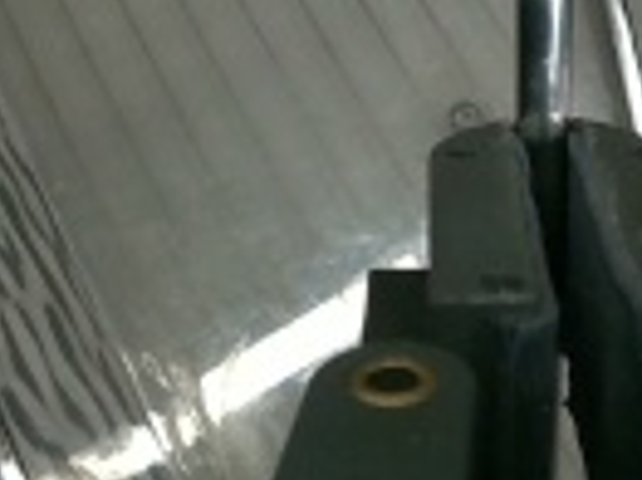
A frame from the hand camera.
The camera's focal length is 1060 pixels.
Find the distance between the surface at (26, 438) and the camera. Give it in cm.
It's roughly 10.7 cm from the lens.
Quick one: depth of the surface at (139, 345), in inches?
It's 7.6 in away.
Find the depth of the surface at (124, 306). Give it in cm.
About 19.6 cm.
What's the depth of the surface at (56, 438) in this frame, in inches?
The depth is 4.8 in.
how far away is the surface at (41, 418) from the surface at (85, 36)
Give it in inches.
Roughly 4.3 in in a straight line.
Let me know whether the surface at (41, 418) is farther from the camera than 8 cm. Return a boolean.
true
